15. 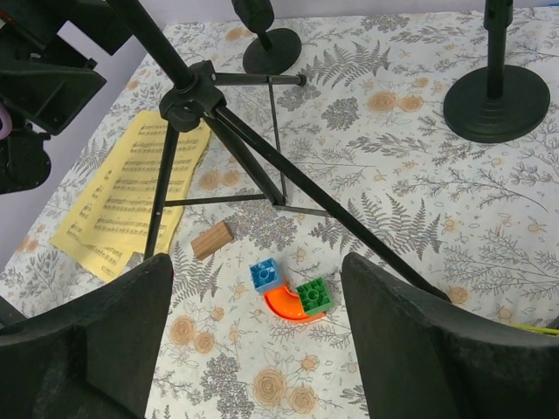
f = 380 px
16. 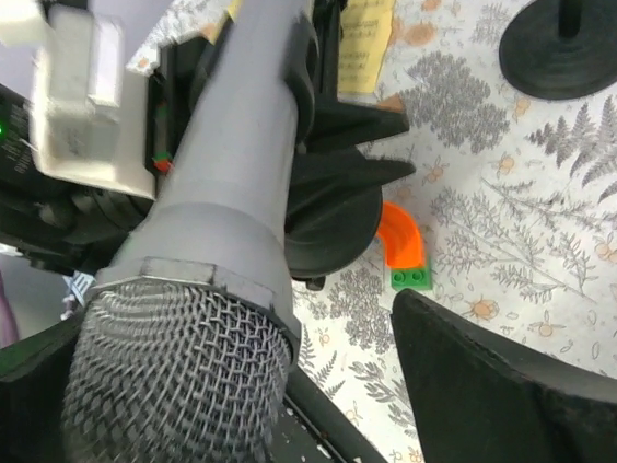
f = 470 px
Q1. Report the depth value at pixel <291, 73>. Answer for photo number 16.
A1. Somewhere near 17.0 centimeters.

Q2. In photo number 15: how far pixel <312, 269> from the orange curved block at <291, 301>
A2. My estimate is 5.0 centimeters.

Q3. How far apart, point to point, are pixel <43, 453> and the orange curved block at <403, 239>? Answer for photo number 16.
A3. approx 37.2 centimeters

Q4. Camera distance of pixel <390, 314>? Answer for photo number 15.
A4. It's about 9.5 centimeters away.

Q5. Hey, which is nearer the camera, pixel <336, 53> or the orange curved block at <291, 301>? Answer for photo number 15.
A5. The closer one is the orange curved block at <291, 301>.

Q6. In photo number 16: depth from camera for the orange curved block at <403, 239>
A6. Close to 42.9 centimeters.

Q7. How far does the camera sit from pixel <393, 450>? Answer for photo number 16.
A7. Depth: 40.6 centimeters.

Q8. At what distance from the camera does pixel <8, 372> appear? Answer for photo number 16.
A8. Its depth is about 7.6 centimeters.

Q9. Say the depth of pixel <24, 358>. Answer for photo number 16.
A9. I'd say 8.4 centimeters.

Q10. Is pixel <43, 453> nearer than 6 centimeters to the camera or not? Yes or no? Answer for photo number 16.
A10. No

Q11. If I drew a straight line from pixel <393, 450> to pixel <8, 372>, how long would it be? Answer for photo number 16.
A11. It comes to 38.8 centimeters.

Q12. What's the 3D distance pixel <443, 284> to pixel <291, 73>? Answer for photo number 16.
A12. approx 31.0 centimeters

